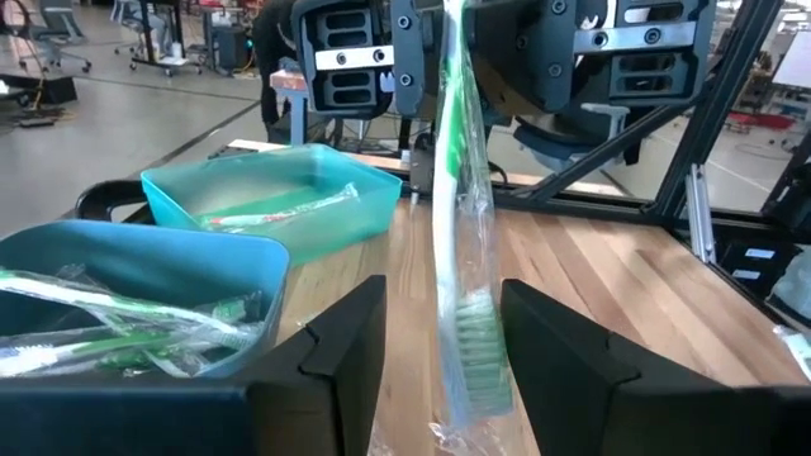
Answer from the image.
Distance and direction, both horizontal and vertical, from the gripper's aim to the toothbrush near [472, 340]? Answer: right: 6 mm, down: 4 mm
